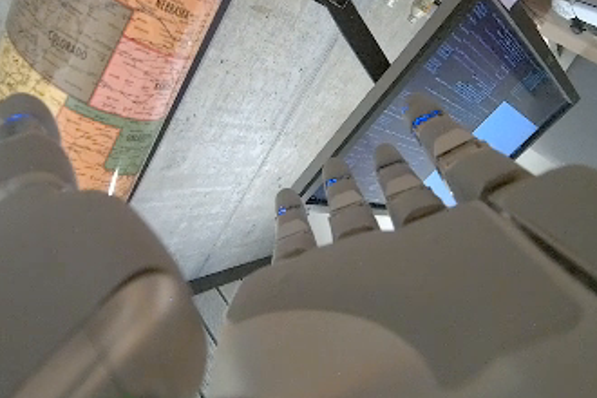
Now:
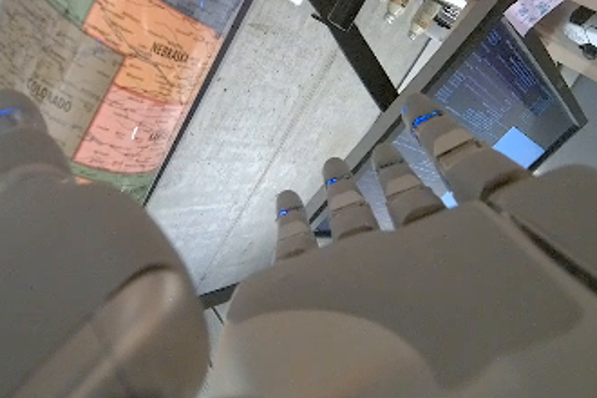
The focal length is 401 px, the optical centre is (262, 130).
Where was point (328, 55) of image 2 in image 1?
[329, 39]
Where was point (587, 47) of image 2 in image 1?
[573, 22]
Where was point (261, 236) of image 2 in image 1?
[264, 218]
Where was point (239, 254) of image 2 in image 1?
[242, 236]
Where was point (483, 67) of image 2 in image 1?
[472, 40]
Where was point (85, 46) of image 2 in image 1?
[99, 1]
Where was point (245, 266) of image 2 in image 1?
[248, 248]
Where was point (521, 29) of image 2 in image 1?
[507, 2]
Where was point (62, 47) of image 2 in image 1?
[78, 2]
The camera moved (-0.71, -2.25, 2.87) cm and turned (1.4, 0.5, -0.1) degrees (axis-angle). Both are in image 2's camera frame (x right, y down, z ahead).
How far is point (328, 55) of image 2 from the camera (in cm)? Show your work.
Same point in image 1: (329, 39)
Lens distortion: small, but non-square pixels can throw off triangulation
Estimated depth ≈ 158.1 cm
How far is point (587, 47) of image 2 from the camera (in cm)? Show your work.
Same point in image 1: (573, 22)
Lens distortion: small, but non-square pixels can throw off triangulation
Estimated depth ≈ 55.3 cm
